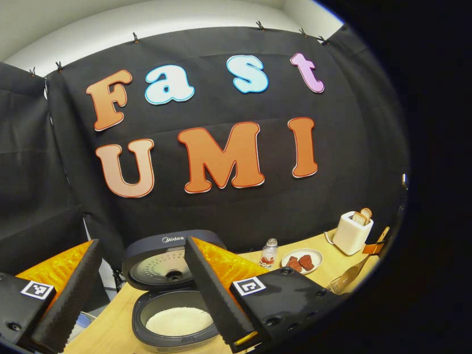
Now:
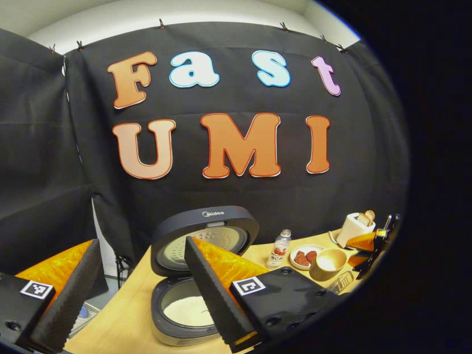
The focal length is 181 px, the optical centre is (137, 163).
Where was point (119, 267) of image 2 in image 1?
[117, 280]
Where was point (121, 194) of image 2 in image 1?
[111, 212]
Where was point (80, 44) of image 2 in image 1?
[59, 65]
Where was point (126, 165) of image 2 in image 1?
[111, 185]
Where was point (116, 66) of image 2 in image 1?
[94, 87]
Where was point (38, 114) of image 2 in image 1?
[23, 140]
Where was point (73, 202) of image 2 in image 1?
[65, 222]
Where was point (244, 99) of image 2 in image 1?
[221, 110]
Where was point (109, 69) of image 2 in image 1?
[88, 90]
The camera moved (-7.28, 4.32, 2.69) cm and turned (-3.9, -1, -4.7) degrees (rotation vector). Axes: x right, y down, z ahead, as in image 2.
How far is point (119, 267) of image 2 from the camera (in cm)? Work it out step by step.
Match in image 1: (117, 280)
Lens distortion: too large to triangulate
Depth ≈ 123.1 cm
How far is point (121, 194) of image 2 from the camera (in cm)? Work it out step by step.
Match in image 1: (111, 212)
Lens distortion: too large to triangulate
Depth ≈ 111.4 cm
